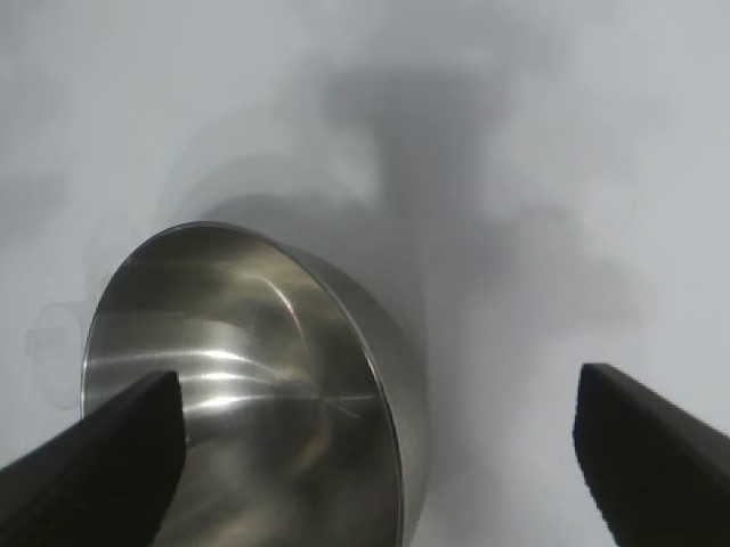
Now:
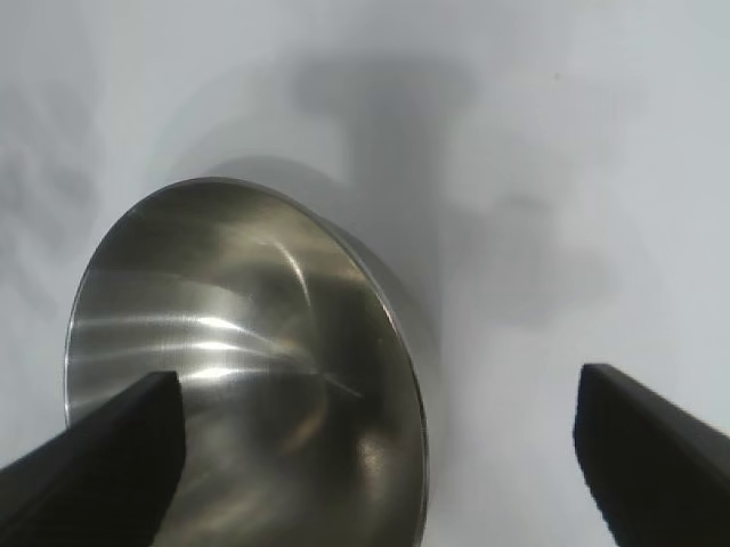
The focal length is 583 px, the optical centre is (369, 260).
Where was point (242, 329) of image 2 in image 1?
[245, 360]
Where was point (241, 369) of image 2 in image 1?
[247, 397]
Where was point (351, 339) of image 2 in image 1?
[345, 364]
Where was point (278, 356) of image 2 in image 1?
[281, 382]
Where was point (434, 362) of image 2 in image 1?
[417, 384]
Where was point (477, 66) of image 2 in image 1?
[444, 105]
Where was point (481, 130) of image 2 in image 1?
[451, 163]
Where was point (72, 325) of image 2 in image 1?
[86, 365]
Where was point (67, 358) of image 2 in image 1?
[83, 395]
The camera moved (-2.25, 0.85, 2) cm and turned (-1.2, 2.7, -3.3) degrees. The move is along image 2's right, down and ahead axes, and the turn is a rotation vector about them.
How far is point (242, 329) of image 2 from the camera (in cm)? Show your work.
Match in image 1: (245, 360)
Lens distortion: small
Corrected for the turn = (245, 360) rotated by (1.2, -2.7, 3.3) degrees = (211, 340)
Disparity in x = 211 - 242 = -31 px
Pixels from centre = 211 - 369 = -158 px
Depth = (focal length * move right - pixels from centre * move ahead) / disparity = (583 * (-2.25) - (-158) * 2) / (-31) = (-1311.75 - (-316)) / (-31) = -995.75 / (-31) = 32.1 cm
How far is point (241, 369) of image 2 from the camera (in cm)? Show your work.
Match in image 1: (247, 397)
Lens distortion: small
Corrected for the turn = (247, 397) rotated by (1.2, -2.7, 3.3) degrees = (211, 378)
Disparity in x = 211 - 241 = -30 px
Pixels from centre = 211 - 369 = -158 px
Depth = (focal length * move right - pixels from centre * move ahead) / disparity = (583 * (-2.25) - (-158) * 2) / (-30) = (-1311.75 - (-316)) / (-30) = -995.75 / (-30) = 33.2 cm
